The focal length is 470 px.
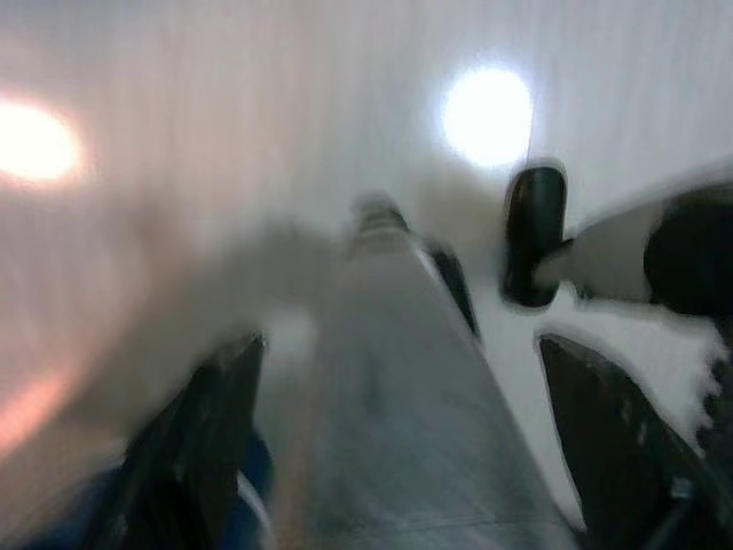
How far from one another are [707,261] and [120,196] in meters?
0.606

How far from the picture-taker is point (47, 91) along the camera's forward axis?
1.842ft

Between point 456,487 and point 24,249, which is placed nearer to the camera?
point 456,487

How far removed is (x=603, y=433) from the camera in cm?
8.5

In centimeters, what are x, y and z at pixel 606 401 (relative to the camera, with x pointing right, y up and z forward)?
(4.3, -2.3, 8.4)

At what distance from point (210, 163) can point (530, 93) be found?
40.8 centimetres

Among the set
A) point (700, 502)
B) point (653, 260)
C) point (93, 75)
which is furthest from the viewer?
point (93, 75)

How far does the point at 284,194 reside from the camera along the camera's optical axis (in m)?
0.589

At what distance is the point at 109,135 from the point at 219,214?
0.537 ft

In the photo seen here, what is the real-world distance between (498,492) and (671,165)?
2.098ft

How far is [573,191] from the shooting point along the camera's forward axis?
59.9 centimetres

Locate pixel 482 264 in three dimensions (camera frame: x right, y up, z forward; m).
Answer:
(0.145, 0.013, 0.610)

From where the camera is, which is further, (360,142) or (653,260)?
(360,142)

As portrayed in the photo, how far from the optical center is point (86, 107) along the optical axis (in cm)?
56.7

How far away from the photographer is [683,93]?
0.585 meters

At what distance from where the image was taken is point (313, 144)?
0.581 meters

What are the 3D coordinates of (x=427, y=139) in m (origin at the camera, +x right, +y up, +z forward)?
(0.070, 0.170, 0.585)

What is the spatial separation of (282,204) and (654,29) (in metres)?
0.511

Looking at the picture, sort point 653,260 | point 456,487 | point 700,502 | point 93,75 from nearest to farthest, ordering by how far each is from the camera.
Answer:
1. point 700,502
2. point 456,487
3. point 653,260
4. point 93,75

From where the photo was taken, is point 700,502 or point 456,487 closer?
point 700,502

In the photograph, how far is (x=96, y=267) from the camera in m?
0.597

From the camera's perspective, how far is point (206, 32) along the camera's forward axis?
21.90 inches

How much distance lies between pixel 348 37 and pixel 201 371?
1.867 feet
